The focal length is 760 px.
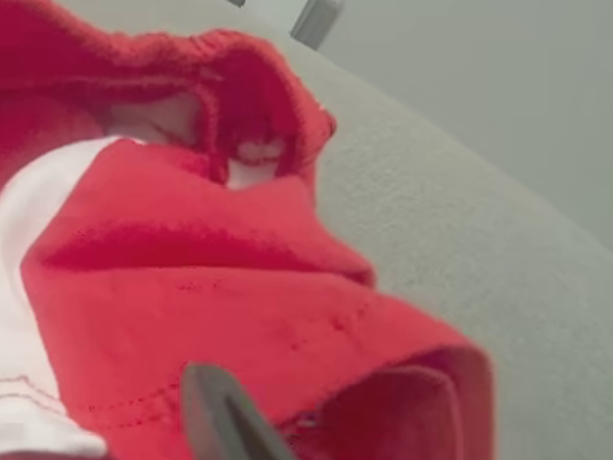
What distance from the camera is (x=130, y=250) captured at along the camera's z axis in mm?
156

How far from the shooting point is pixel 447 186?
17.39 inches

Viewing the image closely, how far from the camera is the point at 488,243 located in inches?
16.09

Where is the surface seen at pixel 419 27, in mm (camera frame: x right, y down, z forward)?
(134, -257, 1090)

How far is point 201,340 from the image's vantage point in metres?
0.141

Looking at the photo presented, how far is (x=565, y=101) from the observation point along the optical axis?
99.0 centimetres

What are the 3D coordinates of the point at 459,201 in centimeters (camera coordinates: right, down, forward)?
(7.3, -1.3, 43.3)

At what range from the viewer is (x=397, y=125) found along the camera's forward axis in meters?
0.481

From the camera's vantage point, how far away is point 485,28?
1029 millimetres

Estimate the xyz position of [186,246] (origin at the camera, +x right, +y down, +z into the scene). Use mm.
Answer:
(-24, 3, 162)

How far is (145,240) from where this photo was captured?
0.158m

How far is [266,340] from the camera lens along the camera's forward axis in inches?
5.70
